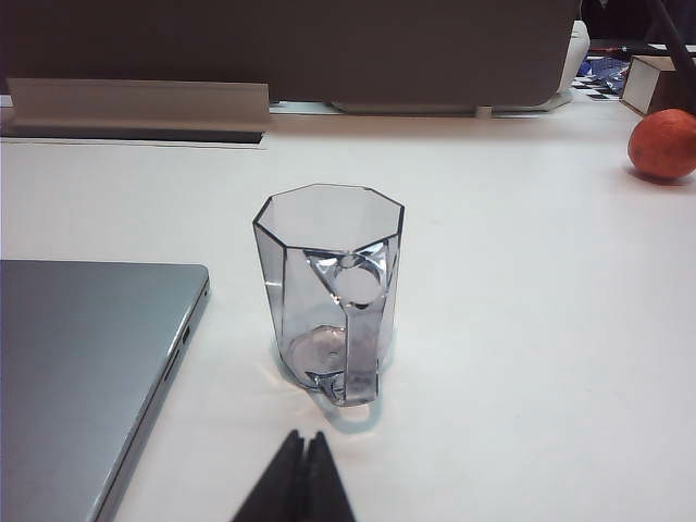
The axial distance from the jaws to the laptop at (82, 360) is 14.6cm.
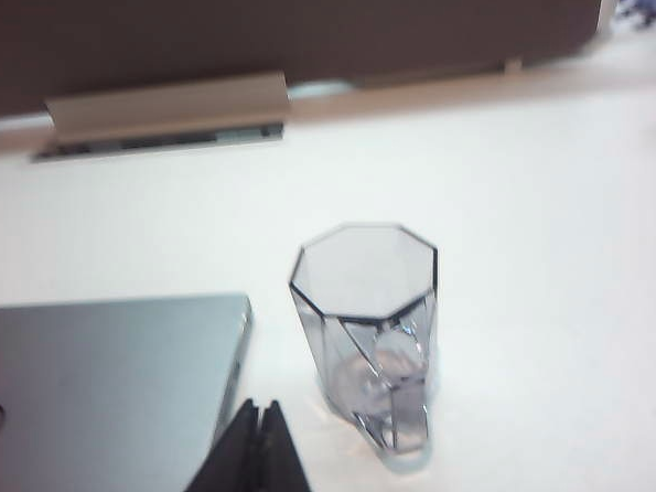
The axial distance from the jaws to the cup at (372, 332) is 11.3cm.
